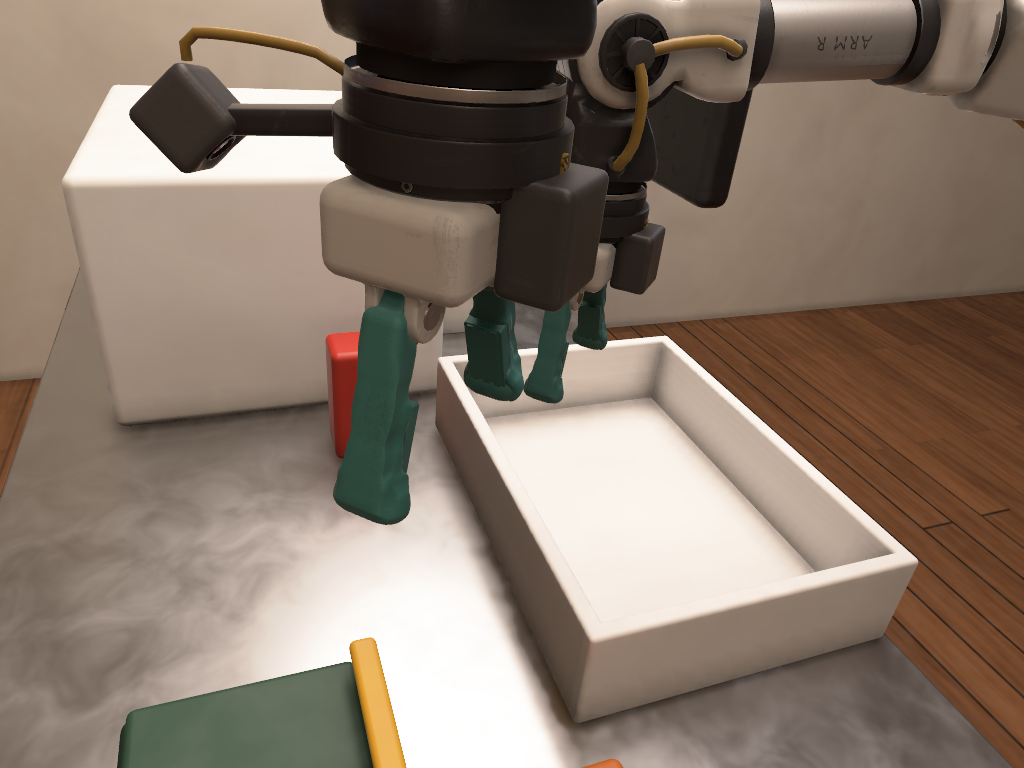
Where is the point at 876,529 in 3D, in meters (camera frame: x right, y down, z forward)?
(0.334, 0.133, 0.673)

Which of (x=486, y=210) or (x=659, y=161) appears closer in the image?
(x=486, y=210)

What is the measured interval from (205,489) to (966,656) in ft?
5.991

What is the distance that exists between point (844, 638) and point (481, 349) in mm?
549

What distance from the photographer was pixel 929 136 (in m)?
3.276

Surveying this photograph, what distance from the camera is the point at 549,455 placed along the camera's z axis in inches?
34.63

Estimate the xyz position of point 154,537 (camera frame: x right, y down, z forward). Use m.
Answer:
(-0.353, 0.152, 0.725)

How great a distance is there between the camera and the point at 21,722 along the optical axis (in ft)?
1.805

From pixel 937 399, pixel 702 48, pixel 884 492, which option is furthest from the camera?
pixel 937 399

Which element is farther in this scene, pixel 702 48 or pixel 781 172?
pixel 781 172

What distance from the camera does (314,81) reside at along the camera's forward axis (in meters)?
2.315

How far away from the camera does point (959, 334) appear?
3467mm

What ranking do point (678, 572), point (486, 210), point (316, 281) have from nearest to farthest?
point (486, 210) → point (678, 572) → point (316, 281)

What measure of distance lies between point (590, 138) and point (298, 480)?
0.563m

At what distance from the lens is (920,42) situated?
1.322 ft

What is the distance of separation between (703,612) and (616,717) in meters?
0.116

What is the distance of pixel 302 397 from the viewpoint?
0.931 metres

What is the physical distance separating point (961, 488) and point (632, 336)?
133.1cm

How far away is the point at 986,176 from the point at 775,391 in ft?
5.764

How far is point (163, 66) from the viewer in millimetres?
2158

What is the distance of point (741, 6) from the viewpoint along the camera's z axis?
37.3cm

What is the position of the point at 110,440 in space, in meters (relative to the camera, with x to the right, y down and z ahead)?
(-0.466, 0.066, 0.852)

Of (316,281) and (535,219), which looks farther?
(316,281)
